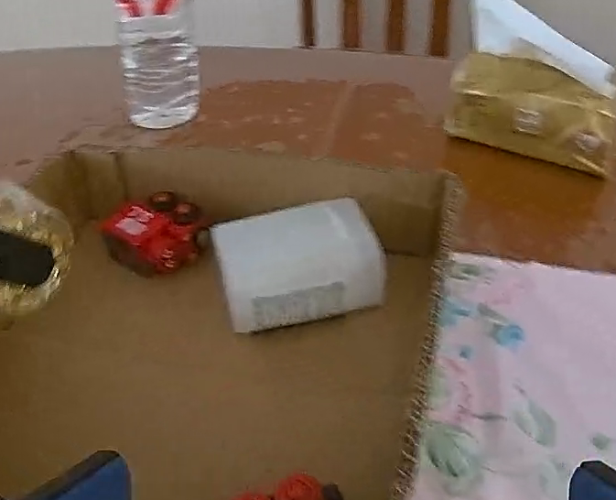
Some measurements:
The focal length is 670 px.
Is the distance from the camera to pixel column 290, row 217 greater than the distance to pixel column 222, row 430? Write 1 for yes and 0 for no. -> 1
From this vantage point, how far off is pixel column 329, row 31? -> approx. 125.7 cm
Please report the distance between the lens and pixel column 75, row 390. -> approx. 33.9 cm
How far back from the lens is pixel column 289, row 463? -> approx. 30.2 cm
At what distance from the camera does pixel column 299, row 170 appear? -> approx. 39.2 cm
